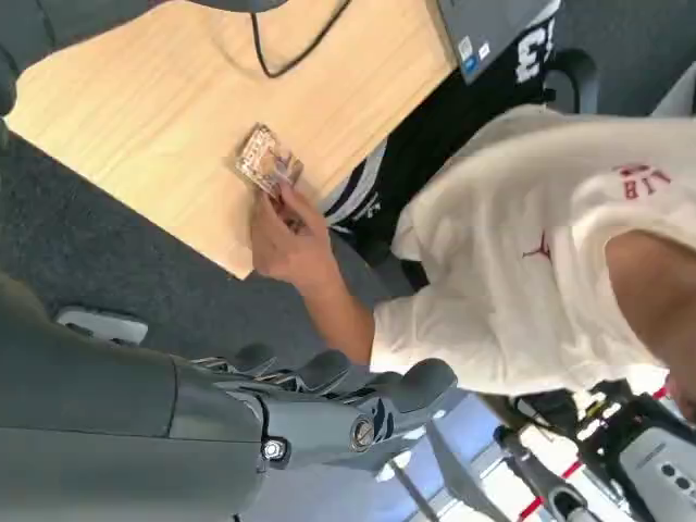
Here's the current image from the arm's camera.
Query: Which one's nearer, the card at <265, 160> or pixel <159, 258>? Answer in JSON.
Result: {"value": "card at <265, 160>"}
Query: Pixel <642, 436> is how far from the camera, in cm? Answer in JSON.
Result: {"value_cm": 143.7}
Query: how much further is pixel <207, 333> than pixel <384, 196> from the cam
(Unit: cm) Answer in JSON.
Result: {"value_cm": 73.8}
Query: how much further is pixel <306, 202> than pixel <51, 90> from the cam
(Unit: cm) Answer in JSON.
Result: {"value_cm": 18.0}
Query: Depth reading at pixel <270, 324>, in cm? Answer in JSON.
Result: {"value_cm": 175.7}
